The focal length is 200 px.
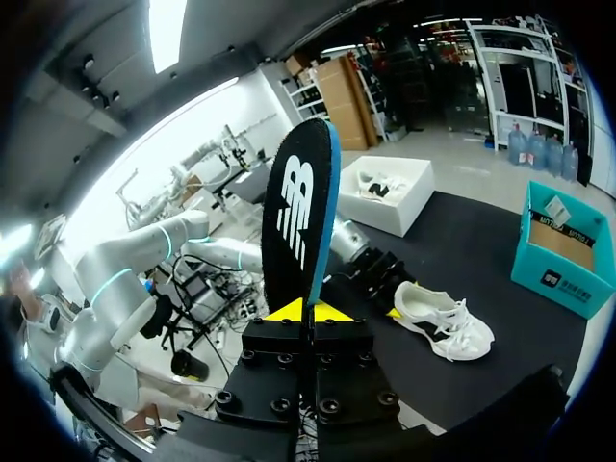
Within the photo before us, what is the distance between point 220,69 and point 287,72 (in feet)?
5.792

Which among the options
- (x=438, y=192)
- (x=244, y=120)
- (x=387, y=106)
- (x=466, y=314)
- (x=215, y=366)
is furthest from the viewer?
(x=244, y=120)

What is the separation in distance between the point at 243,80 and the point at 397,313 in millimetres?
5410

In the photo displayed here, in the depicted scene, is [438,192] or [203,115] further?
[203,115]

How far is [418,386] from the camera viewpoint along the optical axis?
302 mm

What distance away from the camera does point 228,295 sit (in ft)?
6.105

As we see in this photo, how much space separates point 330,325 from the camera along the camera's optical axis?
85 mm

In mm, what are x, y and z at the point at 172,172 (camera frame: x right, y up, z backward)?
(-946, 375, -1146)

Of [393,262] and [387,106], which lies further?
[387,106]

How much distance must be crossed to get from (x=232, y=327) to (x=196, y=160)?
1482 mm

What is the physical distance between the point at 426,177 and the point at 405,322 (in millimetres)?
525

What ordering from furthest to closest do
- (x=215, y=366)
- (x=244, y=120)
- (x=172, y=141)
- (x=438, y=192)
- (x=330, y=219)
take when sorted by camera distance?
(x=244, y=120)
(x=172, y=141)
(x=215, y=366)
(x=438, y=192)
(x=330, y=219)

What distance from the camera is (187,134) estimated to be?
143.36 inches

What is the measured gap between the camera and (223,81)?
3.516 m

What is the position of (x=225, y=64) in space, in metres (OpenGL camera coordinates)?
(-1.965, 3.802, -3.349)

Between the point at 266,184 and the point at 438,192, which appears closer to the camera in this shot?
the point at 438,192

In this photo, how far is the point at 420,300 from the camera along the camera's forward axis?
0.412 m

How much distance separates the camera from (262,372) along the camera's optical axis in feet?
0.205

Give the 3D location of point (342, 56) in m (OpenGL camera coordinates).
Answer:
(0.537, 2.802, -2.444)

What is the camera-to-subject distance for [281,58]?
386.2 cm

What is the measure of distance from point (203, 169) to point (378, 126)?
3.560 m

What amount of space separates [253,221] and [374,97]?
9.693 ft

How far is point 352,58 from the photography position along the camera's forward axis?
7.845 ft
